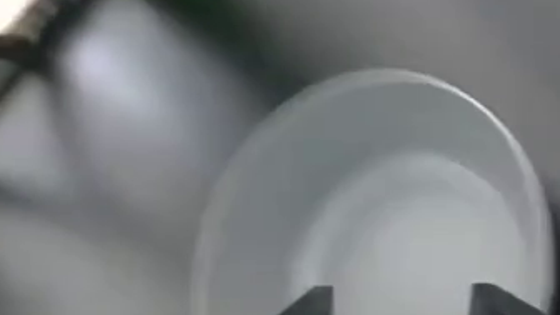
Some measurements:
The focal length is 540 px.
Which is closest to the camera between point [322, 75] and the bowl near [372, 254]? the bowl near [372, 254]
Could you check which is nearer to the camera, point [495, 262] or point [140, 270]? point [495, 262]
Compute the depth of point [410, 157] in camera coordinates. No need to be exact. 0.26 metres
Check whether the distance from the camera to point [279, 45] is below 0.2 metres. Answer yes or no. no
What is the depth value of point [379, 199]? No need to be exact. 0.27 metres
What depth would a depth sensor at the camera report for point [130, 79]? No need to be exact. 0.49 metres
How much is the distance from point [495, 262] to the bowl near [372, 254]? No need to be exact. 0.07 metres
